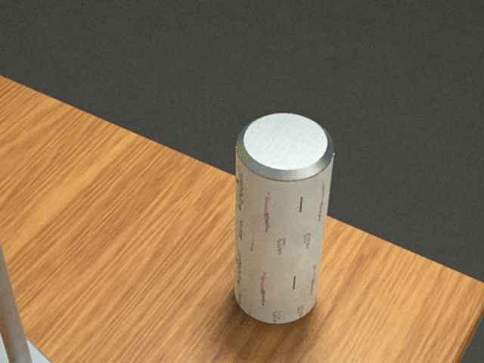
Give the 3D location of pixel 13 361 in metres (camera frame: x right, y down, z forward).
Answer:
(-0.130, 0.102, 0.513)

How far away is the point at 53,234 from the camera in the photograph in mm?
615

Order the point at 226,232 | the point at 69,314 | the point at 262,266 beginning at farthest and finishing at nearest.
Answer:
the point at 226,232 > the point at 69,314 > the point at 262,266

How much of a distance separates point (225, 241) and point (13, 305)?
0.17 metres

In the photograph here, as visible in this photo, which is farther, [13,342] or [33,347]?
[33,347]

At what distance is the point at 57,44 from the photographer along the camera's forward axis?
1935 millimetres

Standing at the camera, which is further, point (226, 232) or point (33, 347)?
point (226, 232)

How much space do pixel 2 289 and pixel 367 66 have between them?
59.42 inches

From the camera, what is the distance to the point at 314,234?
1.677 feet

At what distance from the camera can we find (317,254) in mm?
530

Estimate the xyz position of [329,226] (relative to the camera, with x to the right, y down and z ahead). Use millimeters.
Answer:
(60, 31, 624)

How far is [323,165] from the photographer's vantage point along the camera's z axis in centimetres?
47.8

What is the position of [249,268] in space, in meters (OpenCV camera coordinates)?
(0.004, 0.051, 0.532)

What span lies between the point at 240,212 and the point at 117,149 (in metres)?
0.20

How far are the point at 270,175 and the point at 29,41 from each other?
157.2cm

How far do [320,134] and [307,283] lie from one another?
101mm

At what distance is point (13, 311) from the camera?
483 millimetres

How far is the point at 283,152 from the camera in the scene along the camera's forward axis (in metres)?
0.48

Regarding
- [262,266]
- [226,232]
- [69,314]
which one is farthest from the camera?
[226,232]

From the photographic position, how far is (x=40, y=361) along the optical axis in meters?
0.53

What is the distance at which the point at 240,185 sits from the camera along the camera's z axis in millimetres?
496

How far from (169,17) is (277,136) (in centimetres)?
156.9
